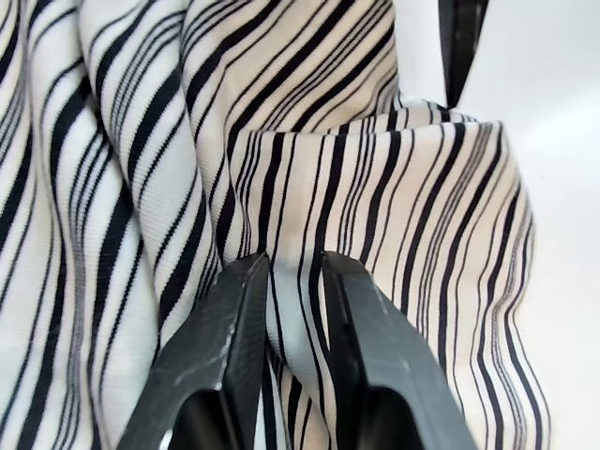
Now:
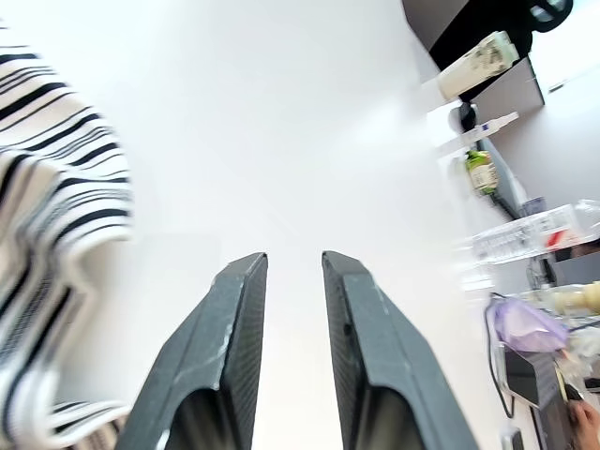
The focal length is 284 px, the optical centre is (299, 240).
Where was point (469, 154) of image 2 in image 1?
out of view
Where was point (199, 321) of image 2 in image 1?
on the gripper
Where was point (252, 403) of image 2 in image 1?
on the gripper
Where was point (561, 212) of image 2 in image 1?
out of view
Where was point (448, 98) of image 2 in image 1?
out of view
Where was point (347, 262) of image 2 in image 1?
on the gripper
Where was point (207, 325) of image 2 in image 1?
on the gripper
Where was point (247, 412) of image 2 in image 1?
on the gripper
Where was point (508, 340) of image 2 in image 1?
out of view
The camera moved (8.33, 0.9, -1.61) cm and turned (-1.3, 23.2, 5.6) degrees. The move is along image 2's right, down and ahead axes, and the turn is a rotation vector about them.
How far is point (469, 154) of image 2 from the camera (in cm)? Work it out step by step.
Same point in image 1: out of view, so can't triangulate
Depth by eye ≈ 68.9 cm
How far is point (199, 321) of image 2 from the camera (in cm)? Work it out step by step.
Same point in image 1: it moves with the camera, so can't triangulate
Depth by eye ≈ 6.5 cm
